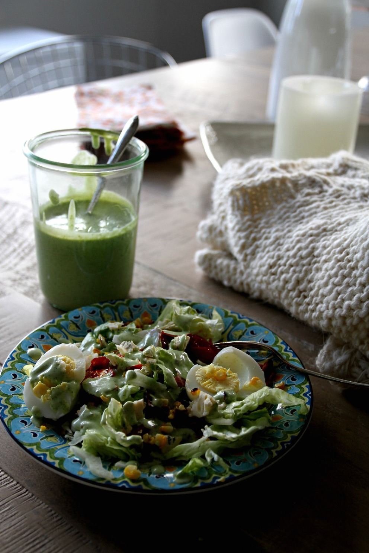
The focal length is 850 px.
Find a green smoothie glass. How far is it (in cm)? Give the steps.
Location: (66, 220)
Opposite edges: (81, 129), (86, 304)
Span in pixels = sqrt((86 - 81)^2 + (304 - 129)^2) = 175 px
Physical span ≈ 14.5 cm
Distance from the camera = focal length * physical span / span in pixels = 850 * 14.5 / 175 = 70.4 cm
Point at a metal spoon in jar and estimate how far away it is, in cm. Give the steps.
Location: (115, 156)
Opposite edges: (87, 212), (137, 115)
Span in pixels = sqrt((137 - 87)^2 + (212 - 115)^2) = 109 px
Physical span ≈ 9.1 cm
Distance from the camera = focal length * physical span / span in pixels = 850 * 9.1 / 109 = 71.0 cm
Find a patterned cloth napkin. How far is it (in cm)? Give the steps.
Location: (129, 106)
Opposite edges: (76, 93), (192, 138)
Span in pixels = sqrt((192 - 76)^2 + (138 - 93)^2) = 124 px
Physical span ≈ 16.1 cm
Distance from the camera = focal length * physical span / span in pixels = 850 * 16.1 / 124 = 110.4 cm
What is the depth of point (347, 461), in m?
0.59
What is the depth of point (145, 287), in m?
0.77
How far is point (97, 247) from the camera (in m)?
0.69
